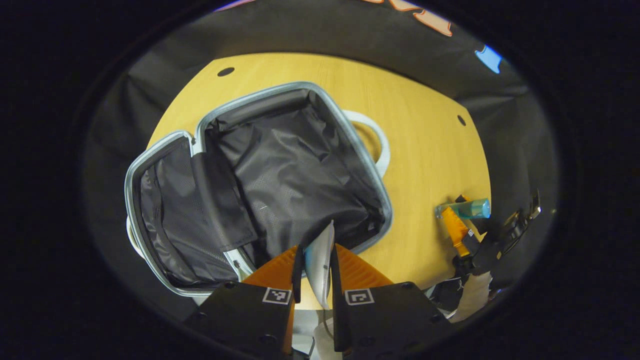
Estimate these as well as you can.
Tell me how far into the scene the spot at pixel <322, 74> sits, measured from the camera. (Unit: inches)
13.3 in
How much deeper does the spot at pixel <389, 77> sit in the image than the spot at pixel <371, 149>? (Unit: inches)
2.7 in
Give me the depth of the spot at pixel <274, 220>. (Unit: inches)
9.0 in
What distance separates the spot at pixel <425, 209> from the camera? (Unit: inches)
11.8 in
